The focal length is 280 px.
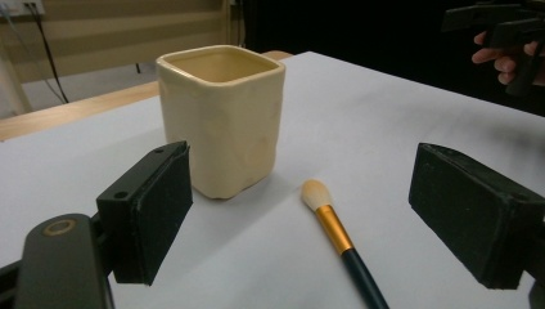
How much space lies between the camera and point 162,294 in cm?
18.0

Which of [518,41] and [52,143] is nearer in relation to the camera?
[518,41]

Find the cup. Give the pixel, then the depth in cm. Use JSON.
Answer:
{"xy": [221, 119], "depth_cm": 19.6}

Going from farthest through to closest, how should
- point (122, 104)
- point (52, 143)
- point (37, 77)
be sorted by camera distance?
point (37, 77)
point (122, 104)
point (52, 143)

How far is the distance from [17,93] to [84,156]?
1.373 metres

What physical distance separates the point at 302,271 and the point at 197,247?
81 mm

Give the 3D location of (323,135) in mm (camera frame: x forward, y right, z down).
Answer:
(363, 66, -24)

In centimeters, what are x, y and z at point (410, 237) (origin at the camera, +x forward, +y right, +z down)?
(23.6, 11.8, 7.0)

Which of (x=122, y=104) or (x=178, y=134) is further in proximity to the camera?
(x=122, y=104)

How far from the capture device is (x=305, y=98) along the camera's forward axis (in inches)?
17.91

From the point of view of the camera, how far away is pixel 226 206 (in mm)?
248

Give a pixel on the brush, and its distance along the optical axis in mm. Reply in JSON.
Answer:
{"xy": [337, 234], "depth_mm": 216}

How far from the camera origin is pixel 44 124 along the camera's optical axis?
14.28 inches

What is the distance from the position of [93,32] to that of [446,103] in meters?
1.532

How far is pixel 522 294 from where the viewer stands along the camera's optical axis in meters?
0.201

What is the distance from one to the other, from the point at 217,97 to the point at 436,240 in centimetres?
21.4

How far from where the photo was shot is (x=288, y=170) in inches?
11.71

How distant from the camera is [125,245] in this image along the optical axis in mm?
64

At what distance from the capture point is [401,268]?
0.210 metres
